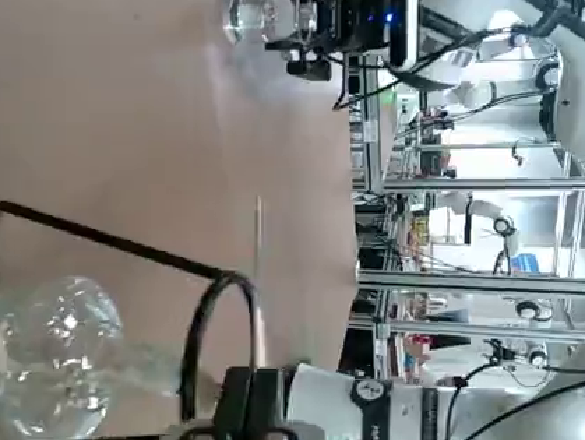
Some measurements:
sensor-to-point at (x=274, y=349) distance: 71.9 centimetres.
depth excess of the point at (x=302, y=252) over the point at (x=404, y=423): 13.8 centimetres.
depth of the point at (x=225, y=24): 53.9 centimetres.
